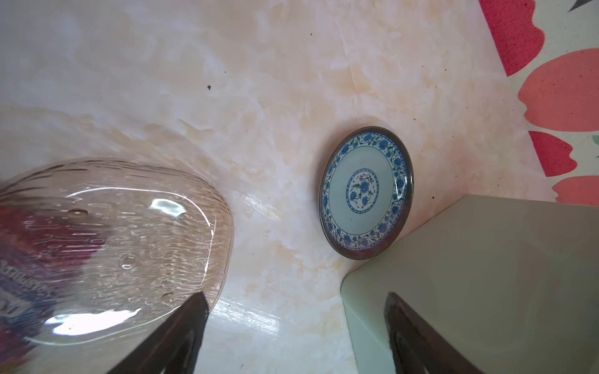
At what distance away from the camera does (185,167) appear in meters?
0.18

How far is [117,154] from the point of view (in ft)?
0.52

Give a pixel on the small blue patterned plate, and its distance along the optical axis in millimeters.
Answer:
[367, 192], 271 millimeters

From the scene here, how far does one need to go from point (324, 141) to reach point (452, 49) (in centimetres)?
26.0

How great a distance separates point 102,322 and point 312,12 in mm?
319

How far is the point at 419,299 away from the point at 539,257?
0.426 ft

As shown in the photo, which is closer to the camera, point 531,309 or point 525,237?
point 531,309

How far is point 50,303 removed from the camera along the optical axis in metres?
0.14

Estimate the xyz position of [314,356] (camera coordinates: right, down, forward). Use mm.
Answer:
(25, 208, 269)

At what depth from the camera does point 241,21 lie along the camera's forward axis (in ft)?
0.60

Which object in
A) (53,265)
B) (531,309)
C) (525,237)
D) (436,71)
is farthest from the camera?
(436,71)

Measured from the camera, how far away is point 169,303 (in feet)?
0.61

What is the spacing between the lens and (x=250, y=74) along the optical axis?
7.58 inches

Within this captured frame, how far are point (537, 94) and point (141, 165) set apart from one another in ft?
2.14

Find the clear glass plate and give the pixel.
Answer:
(113,242)

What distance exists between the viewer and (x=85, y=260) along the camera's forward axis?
0.494 feet

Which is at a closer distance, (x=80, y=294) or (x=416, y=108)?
(x=80, y=294)

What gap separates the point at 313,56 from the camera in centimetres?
21.8

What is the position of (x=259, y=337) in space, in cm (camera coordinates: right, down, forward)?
(-3.9, 16.0, 23.1)
